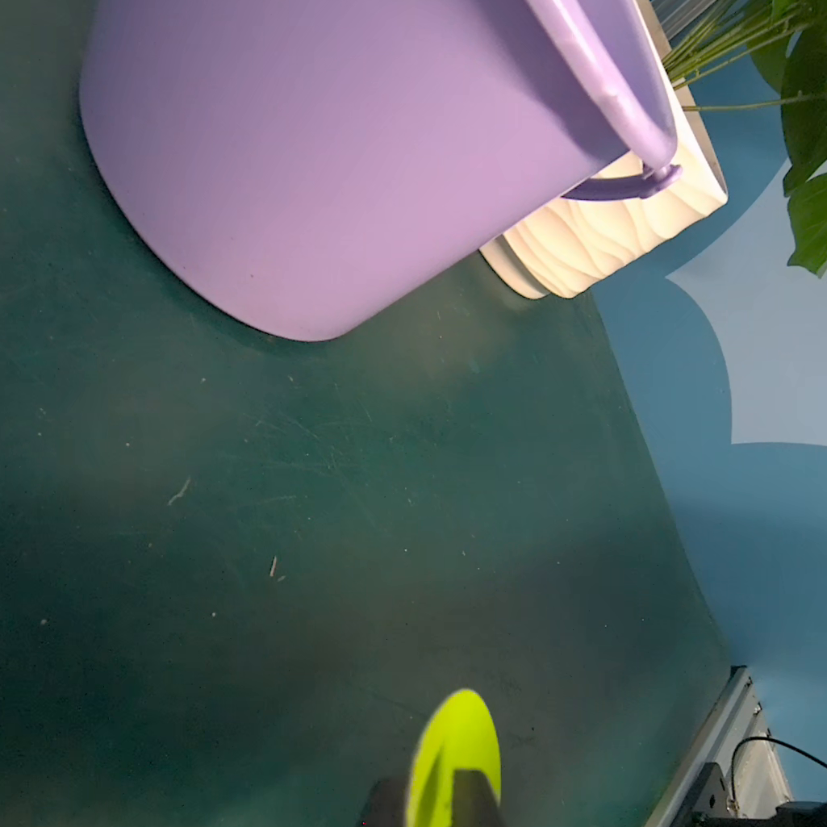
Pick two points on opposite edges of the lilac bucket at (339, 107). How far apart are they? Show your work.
Real size ≈ 20.6 cm
Edges: (89, 144), (675, 144)
Apparent size = 675 - 89 = 586 px
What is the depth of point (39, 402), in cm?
17.7
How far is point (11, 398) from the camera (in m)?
0.172
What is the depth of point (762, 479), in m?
0.588
